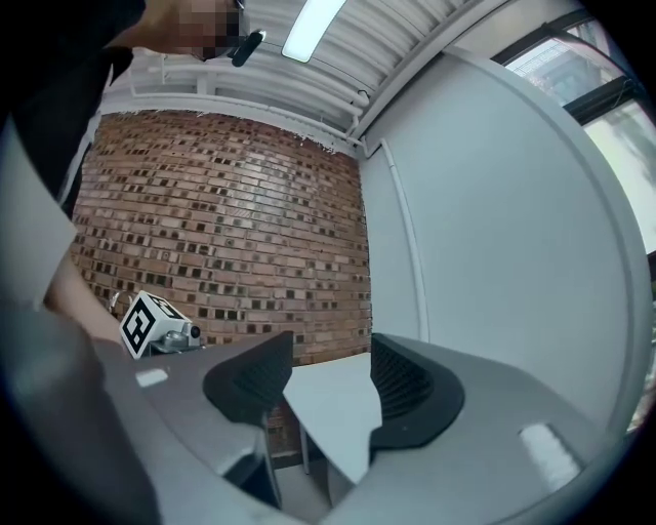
Input: Given the spot at x=382, y=246 and the spot at x=282, y=274, return the one closer to the camera. Answer in JSON.
Output: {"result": "spot at x=282, y=274"}
Input: Tell me how far into the scene the spot at x=391, y=133 sits, measured from the camera. I need it in meters. Answer in JSON.
Output: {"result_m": 1.018}
Input: Depth check: is the spot at x=259, y=215 in front of the spot at x=467, y=224 from the camera's point of view? Answer in JSON.
Output: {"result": false}
Input: How much is the distance from the spot at x=259, y=215 to the spot at x=269, y=398? I need it in meters. Answer in JSON.
Output: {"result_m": 0.913}
Input: From the camera, how far is the spot at x=316, y=163? I need it in meters. Answer in JSON.
Output: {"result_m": 1.139}
